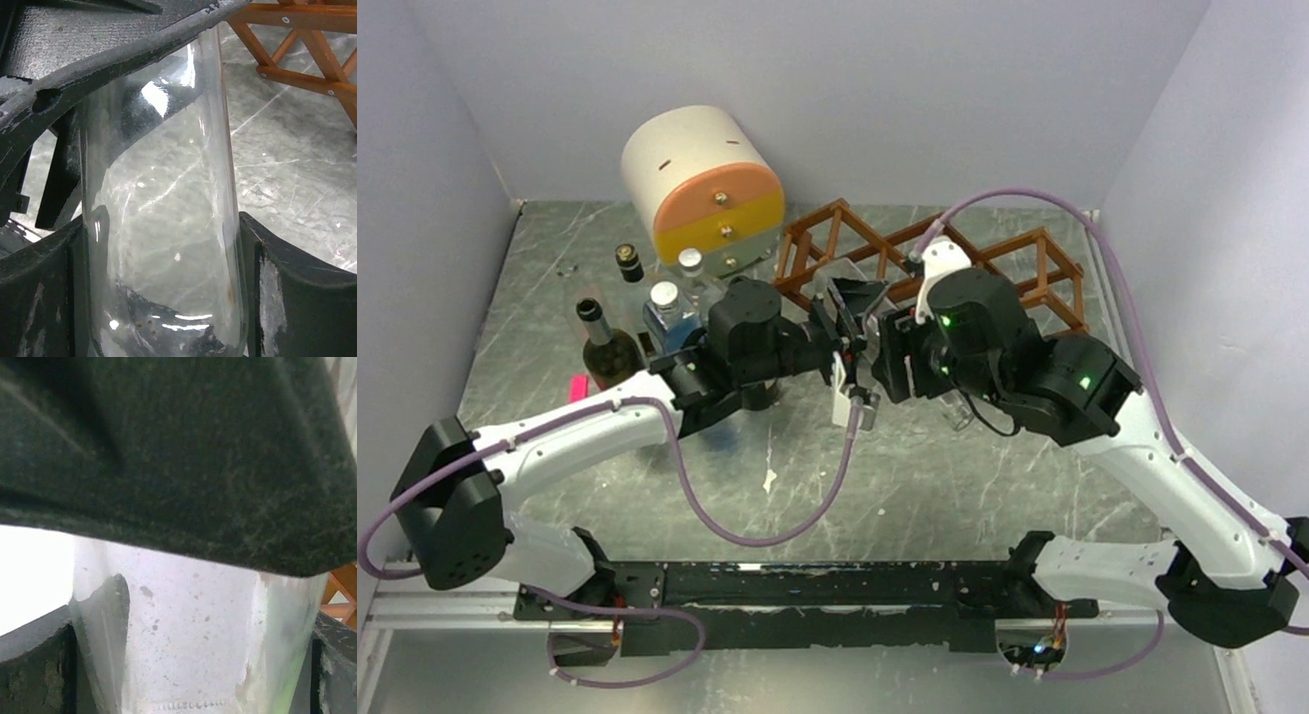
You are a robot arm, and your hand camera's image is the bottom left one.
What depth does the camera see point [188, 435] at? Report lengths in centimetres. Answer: Looks like 4.5 cm.
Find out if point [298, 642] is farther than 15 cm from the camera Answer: nope
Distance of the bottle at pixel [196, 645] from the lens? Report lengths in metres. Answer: That's 0.084 m.
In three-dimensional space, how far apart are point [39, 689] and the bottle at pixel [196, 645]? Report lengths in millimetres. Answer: Roughly 34 mm in a straight line.
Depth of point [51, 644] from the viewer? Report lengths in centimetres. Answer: 8.7 cm or so.
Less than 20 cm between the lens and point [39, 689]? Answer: yep
